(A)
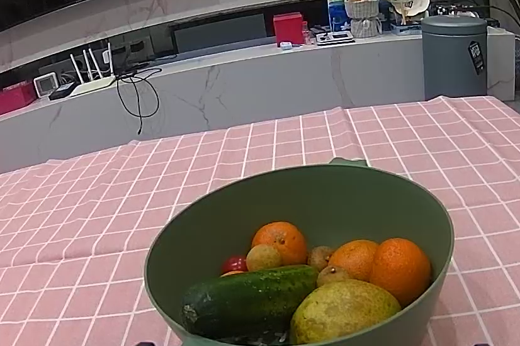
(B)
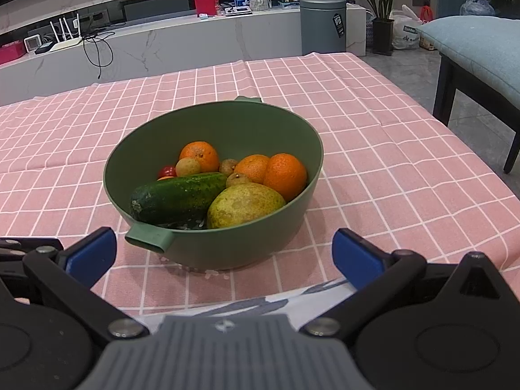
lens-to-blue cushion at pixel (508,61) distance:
0.403 metres
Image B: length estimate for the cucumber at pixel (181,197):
0.077 metres
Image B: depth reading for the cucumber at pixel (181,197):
0.278 metres
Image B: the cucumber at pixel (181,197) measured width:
0.040 metres
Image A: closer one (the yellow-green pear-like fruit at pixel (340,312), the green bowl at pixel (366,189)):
The yellow-green pear-like fruit
